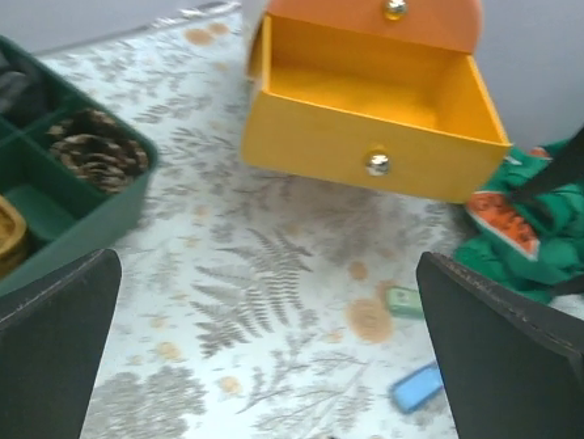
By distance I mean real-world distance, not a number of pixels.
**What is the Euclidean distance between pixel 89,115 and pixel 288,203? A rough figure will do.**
approx. 223 mm

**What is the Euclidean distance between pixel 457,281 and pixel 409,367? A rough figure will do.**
approx. 387 mm

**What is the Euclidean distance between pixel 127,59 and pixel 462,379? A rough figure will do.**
approx. 615 mm

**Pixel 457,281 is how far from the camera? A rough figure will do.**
approx. 123 mm

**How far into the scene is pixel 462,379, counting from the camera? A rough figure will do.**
approx. 120 mm

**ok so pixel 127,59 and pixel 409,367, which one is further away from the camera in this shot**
pixel 127,59

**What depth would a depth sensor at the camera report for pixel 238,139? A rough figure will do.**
approx. 600 mm

